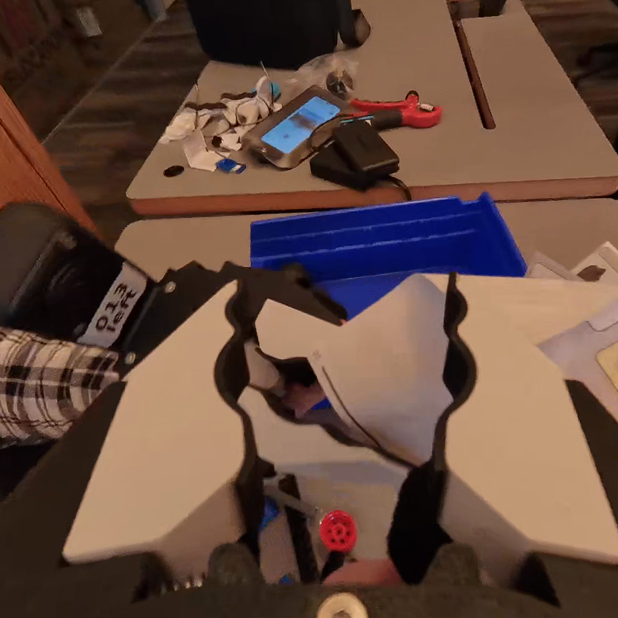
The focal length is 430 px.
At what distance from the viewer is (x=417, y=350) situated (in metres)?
0.15

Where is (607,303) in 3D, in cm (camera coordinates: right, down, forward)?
(13.1, -0.2, 17.9)

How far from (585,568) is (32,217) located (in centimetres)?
17.6

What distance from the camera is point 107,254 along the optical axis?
185mm

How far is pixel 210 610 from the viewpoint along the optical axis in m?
0.05

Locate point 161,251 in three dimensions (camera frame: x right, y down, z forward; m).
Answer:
(-0.216, -0.083, 0.673)

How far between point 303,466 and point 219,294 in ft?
0.30

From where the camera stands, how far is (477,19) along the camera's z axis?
103.8 cm

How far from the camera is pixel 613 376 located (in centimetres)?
17.0

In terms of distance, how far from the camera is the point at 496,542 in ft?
0.20

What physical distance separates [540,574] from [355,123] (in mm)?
702

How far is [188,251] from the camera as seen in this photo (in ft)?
2.18

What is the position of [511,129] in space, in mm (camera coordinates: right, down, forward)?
(339, -296, 703)

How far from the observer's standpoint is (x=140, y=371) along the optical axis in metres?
0.10

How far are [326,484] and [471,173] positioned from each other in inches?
19.42

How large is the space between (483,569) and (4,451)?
531mm

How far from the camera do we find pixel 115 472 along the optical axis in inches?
2.86

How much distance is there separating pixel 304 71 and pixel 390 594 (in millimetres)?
935
